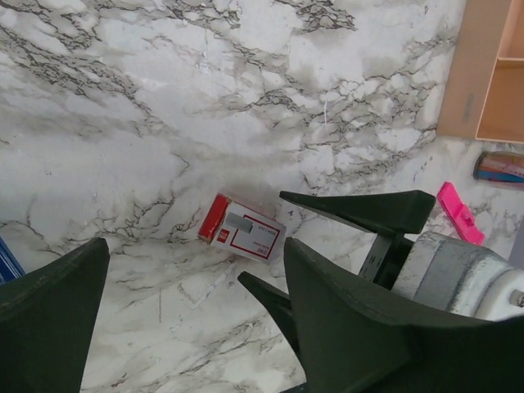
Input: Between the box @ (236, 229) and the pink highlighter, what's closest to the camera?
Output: box
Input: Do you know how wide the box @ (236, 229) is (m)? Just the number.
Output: 0.036
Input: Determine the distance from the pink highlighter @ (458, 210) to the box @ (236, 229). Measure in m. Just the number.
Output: 0.377
